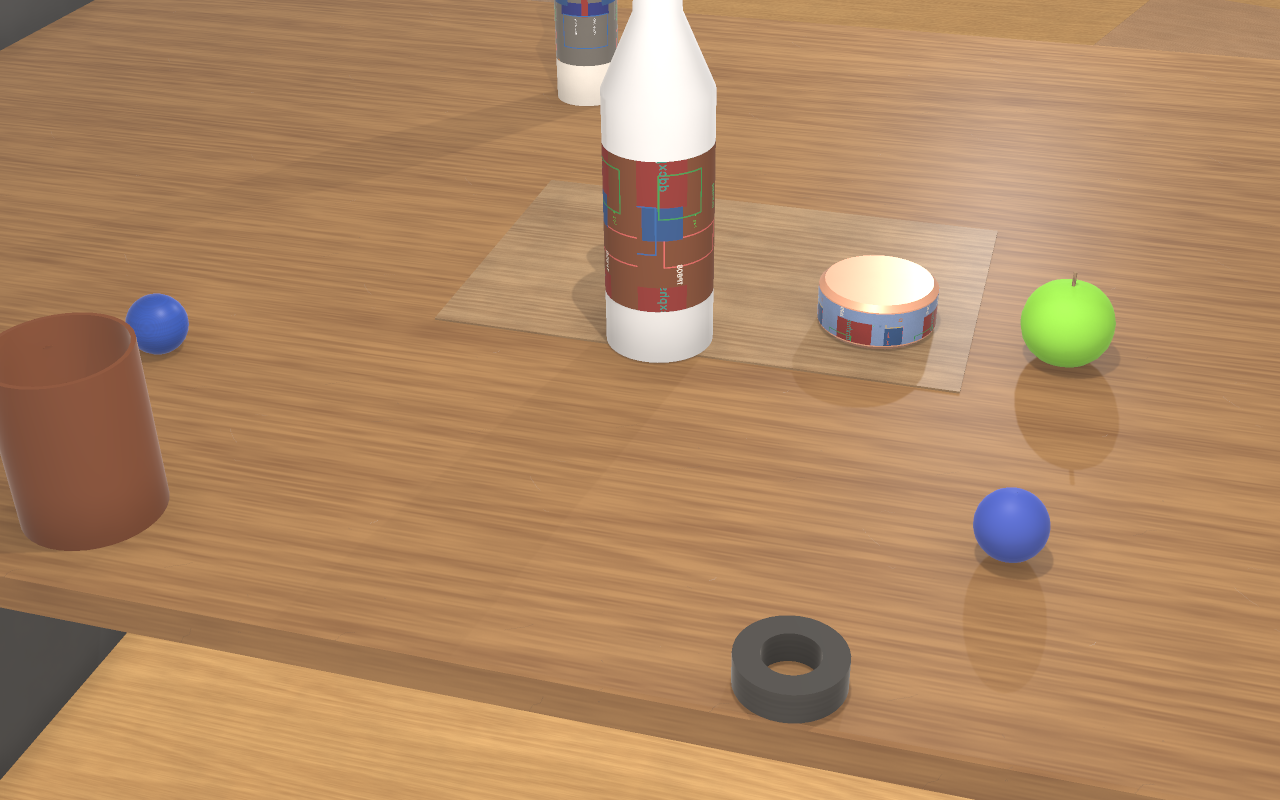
Along the viewing direction, how far away is the ball @ (158, 323)?
A) 520 mm
B) 1062 mm
C) 125 mm
D) 255 mm
=> B
What is the depth value of the mug @ (79, 432)?
A) 604 mm
B) 858 mm
C) 426 mm
=> B
what depth is the surface at (893, 316) at
A) 527 mm
B) 1062 mm
=> B
Between the can @ (877, 302) and the surface at (818, 186), which is further from where the shot was taken?
A) the surface at (818, 186)
B) the can @ (877, 302)
=> A
So how far away from us is the surface at (907, 520) in this picture?
A) 912 mm
B) 539 mm
C) 318 mm
D) 1545 mm
=> A
Am I right that the surface at (576, 49) is closer to the camera than the surface at (671, 293), or not?
A) Yes
B) No
=> B
Please compute the straight-line distance between the ball @ (158, 323) and the surface at (654, 318).
A) 343 mm
B) 135 mm
C) 216 mm
=> A
Where along the depth axis is the surface at (654, 318), counting from the camera?
A) 2257 mm
B) 1050 mm
=> B
